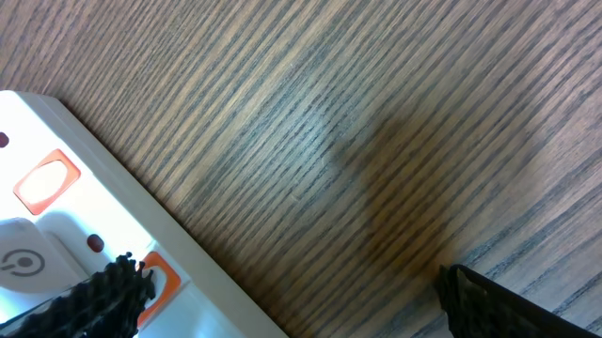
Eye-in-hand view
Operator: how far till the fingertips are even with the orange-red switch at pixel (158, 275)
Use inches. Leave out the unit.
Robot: 0.3
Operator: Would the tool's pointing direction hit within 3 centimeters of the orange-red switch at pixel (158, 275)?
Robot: Nope.
